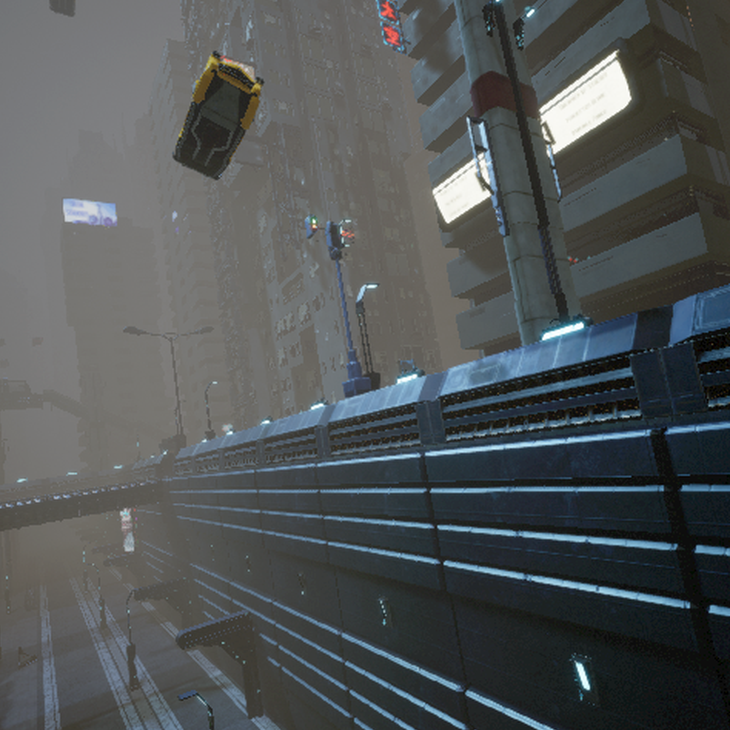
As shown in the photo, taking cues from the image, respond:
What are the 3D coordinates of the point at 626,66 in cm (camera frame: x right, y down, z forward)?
(978, -1119, 1984)

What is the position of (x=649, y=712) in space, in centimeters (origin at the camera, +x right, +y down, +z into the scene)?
(505, 623, 888)

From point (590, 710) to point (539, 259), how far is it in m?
10.7

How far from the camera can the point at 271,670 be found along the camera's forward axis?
22.2 m

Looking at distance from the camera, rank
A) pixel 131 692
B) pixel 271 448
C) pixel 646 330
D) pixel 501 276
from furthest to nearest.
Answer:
pixel 131 692, pixel 501 276, pixel 271 448, pixel 646 330

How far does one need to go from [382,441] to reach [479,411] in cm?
408

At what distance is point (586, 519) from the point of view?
31.2 feet

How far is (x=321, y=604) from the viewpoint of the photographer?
18.5m

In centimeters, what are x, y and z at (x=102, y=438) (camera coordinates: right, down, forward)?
(-4264, 1196, 7673)

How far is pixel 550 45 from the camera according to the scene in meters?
24.1

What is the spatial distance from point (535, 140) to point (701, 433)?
10475 millimetres

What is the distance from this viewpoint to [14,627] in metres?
44.2

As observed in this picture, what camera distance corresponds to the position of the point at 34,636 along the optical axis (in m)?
40.5

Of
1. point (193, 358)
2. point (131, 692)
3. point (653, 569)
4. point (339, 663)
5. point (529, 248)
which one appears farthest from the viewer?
point (193, 358)

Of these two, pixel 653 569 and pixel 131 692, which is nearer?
pixel 653 569

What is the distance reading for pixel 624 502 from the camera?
29.3 ft

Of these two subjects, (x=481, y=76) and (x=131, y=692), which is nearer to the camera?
(x=481, y=76)

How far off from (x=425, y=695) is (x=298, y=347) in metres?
38.4

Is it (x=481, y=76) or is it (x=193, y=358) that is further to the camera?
(x=193, y=358)

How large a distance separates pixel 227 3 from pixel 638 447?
66.0 m

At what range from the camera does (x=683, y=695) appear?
27.7 ft

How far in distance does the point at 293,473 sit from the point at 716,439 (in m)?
14.6

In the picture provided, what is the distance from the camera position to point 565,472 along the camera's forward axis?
32.2ft
